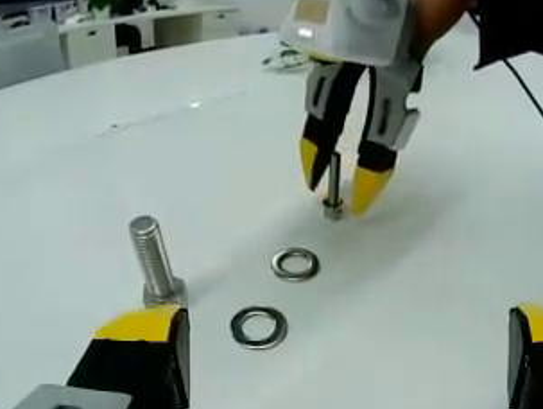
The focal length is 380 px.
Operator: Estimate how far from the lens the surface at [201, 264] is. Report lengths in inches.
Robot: 11.3 inches.
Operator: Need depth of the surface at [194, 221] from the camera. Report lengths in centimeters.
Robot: The camera is 33.6 centimeters from the surface at [194, 221].
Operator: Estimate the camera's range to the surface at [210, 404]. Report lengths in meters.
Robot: About 0.188 meters.
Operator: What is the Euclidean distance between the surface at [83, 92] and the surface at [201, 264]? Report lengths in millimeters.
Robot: Roughly 638 millimeters.
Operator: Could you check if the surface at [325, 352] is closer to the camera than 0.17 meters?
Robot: No
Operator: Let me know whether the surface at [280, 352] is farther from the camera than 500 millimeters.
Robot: No
